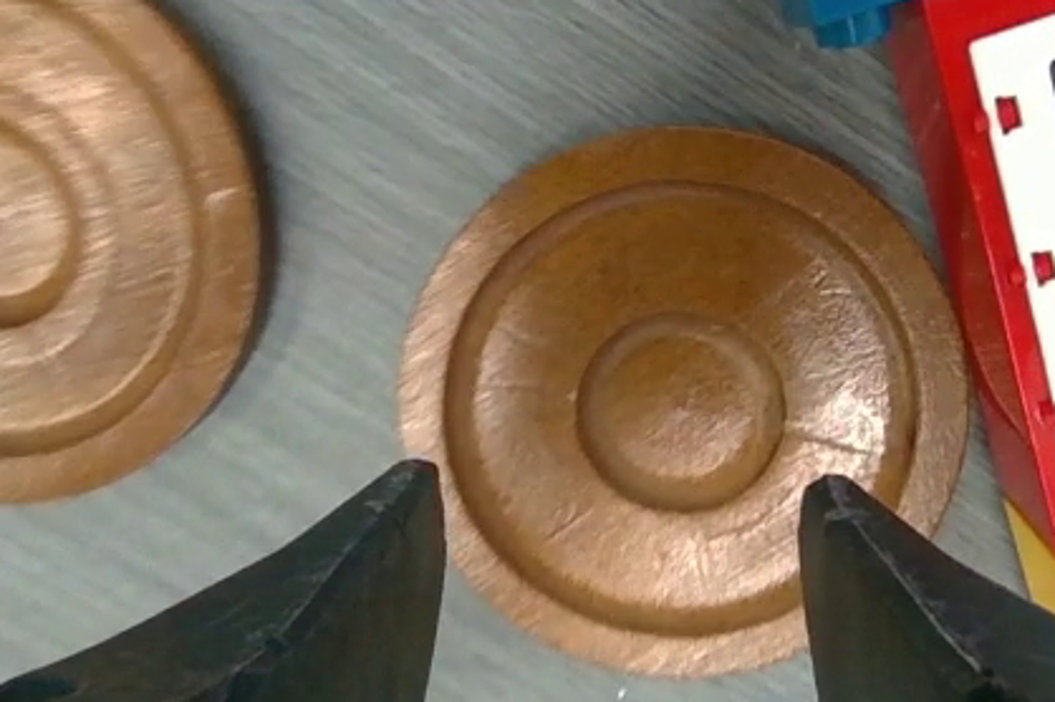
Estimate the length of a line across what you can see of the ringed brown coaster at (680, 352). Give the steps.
Physical size ≈ 10.9 cm
Edges: (472, 581), (885, 207)
Size in the image = √((885 - 472)² + (581 - 207)²) = 557 px
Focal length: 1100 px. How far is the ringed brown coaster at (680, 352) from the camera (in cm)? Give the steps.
Depth = focal length × physical size / size in the image = 1100 × 10.9 / 557 = 21.5 cm
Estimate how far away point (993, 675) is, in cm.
7.8
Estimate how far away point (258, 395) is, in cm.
22.0
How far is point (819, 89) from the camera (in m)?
0.205
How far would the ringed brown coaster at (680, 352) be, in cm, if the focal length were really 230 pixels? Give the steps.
Depth = focal length × physical size / size in the image = 230 × 10.9 / 557 = 4.5 cm
